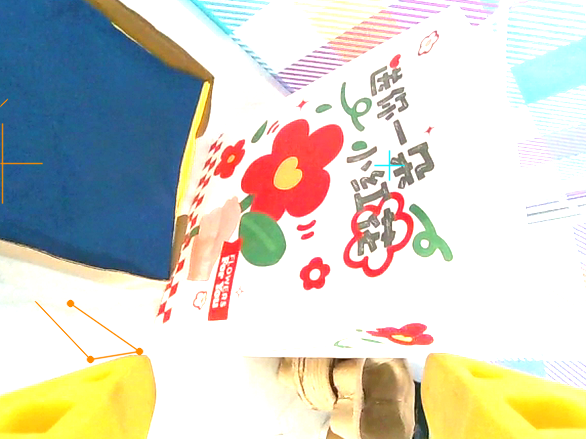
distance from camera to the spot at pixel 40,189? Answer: 26.1 cm.
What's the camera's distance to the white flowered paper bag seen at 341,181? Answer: 26.0 cm.
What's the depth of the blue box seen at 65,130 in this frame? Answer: 28.3 cm.
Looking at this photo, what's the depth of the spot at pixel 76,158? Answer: 28.5 cm.
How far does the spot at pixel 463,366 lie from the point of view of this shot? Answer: 8.0 cm.
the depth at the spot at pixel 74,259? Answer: 26.4 cm.
